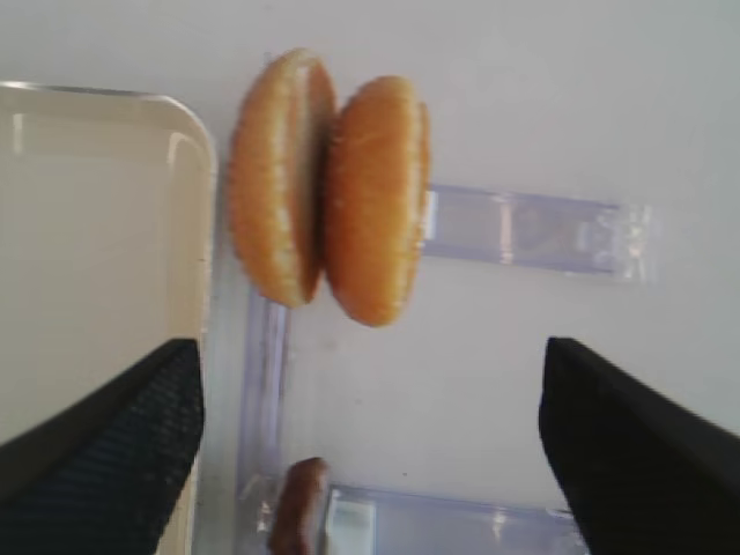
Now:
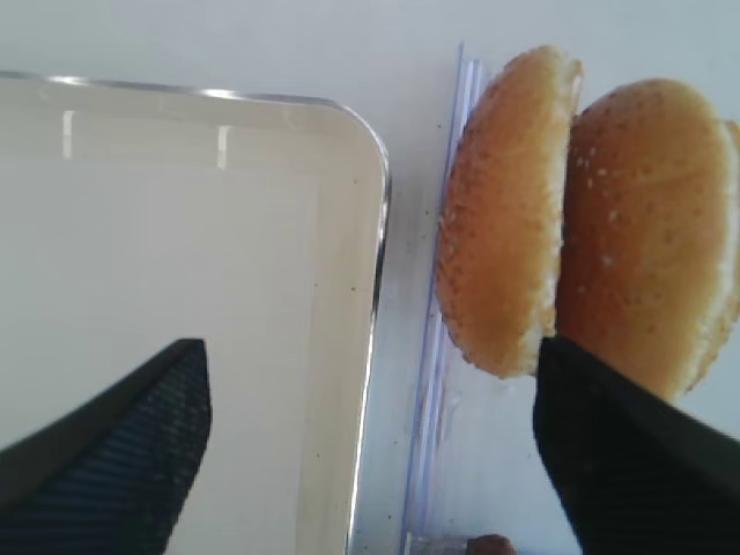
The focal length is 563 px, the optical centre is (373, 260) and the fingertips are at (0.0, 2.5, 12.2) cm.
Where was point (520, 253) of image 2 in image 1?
[258, 191]
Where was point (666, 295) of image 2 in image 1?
[371, 224]
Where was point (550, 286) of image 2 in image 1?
[283, 215]
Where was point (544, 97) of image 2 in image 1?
[274, 79]
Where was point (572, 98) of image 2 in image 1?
[295, 80]
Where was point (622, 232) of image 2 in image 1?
[346, 182]
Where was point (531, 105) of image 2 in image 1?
[267, 86]
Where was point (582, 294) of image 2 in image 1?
[329, 232]
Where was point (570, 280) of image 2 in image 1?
[324, 223]
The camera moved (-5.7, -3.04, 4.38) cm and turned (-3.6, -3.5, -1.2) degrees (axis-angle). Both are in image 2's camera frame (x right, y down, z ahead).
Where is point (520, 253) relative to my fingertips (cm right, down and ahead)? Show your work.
In image 1: (258, 191)
Lens distortion: small
With the camera's turn undone = (258, 191) rotated by (3.6, 3.5, 1.2) degrees = (294, 154)
Shift in x = 294 - 520 = -226 px
Pixels from centre = 294 - 373 = -79 px
Depth = (focal length * move right - pixels from centre * move ahead) / shift = (563 * (-5.7) - (-79) * 4.38) / (-226) = (-3209.1 - (-346.02)) / (-226) = -2863.08 / (-226) = 12.7 cm
Right of the camera = (x - centre x) * depth / focal length = (520 - 373) * 12.7 / 563 = 3.3 cm
Down from the camera = (y - centre y) * depth / focal length = (253 - 260) * 12.7 / 563 = -0.2 cm
Offset = (right, down, depth) - fingertips = (3.3, -0.2, 12.7) - (0.0, 2.5, 12.2) = (3.3, -2.7, 0.5) cm
Between the fingers? no
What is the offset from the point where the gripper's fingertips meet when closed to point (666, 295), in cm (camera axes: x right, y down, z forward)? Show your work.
In image 1: (371, 224)
Lens distortion: small
With the camera's turn undone = (371, 224) rotated by (3.6, 3.5, 1.2) degrees = (407, 189)
Shift in x = 407 - 666 = -259 px
Pixels from centre = 407 - 373 = 34 px
Depth = (focal length * move right - pixels from centre * move ahead) / shift = (563 * (-5.7) - 34 * 4.38) / (-259) = (-3209.1 - 148.92) / (-259) = -3358.02 / (-259) = 13.0 cm
Right of the camera = (x - centre x) * depth / focal length = (666 - 373) * 13.0 / 563 = 6.8 cm
Down from the camera = (y - centre y) * depth / focal length = (295 - 260) * 13.0 / 563 = 0.8 cm
Offset = (right, down, depth) - fingertips = (6.8, 0.8, 13.0) - (0.0, 2.5, 12.2) = (6.8, -1.7, 0.8) cm
Between the fingers? no
